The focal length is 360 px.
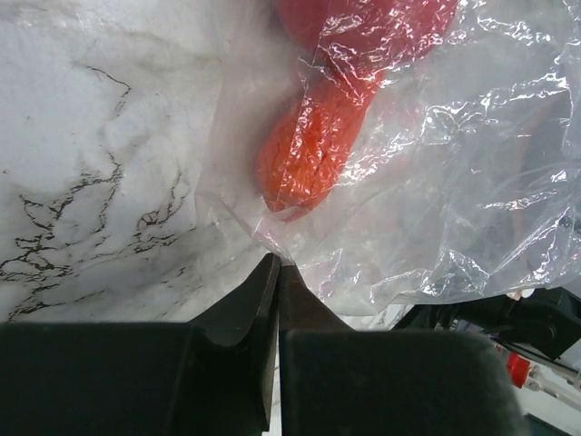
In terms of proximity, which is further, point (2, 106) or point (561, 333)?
point (561, 333)

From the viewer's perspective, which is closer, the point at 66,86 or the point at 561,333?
the point at 66,86

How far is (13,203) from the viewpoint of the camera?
4.05 inches

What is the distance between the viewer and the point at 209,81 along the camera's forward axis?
0.457 feet

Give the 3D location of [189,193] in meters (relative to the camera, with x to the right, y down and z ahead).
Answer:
(-0.043, -0.012, 0.146)

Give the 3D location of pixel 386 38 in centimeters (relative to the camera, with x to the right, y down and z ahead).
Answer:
(4.3, -8.4, 16.1)

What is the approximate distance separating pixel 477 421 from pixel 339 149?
15.0 centimetres

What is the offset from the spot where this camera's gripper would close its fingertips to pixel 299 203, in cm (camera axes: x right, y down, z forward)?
(0.9, -2.7, 1.9)

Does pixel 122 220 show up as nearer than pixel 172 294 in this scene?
Yes

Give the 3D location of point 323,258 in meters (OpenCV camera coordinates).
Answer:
(0.018, 0.021, 0.205)

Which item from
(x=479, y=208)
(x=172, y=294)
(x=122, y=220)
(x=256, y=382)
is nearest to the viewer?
(x=256, y=382)

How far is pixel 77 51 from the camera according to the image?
10.4 cm

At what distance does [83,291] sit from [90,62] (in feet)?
0.25

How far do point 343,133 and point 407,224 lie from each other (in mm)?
96

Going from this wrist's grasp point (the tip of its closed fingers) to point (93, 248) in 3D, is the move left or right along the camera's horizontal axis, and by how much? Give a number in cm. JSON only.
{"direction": "left", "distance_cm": 6.3}

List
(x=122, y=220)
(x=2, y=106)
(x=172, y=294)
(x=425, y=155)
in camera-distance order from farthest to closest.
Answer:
1. (x=425, y=155)
2. (x=172, y=294)
3. (x=122, y=220)
4. (x=2, y=106)

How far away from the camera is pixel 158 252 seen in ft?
0.47

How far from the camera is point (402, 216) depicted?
0.773 feet

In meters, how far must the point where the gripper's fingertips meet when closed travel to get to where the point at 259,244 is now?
0.04

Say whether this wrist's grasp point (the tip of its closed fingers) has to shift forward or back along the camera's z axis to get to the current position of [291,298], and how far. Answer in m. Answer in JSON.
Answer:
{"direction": "back", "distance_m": 0.053}

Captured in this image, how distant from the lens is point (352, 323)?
296 mm

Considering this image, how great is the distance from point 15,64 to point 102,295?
0.255ft

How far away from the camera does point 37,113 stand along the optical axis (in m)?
0.10

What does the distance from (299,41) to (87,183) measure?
11.1 centimetres

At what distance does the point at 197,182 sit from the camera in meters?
0.15

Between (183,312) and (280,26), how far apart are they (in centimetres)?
13.5

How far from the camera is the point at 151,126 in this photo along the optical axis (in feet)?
0.42
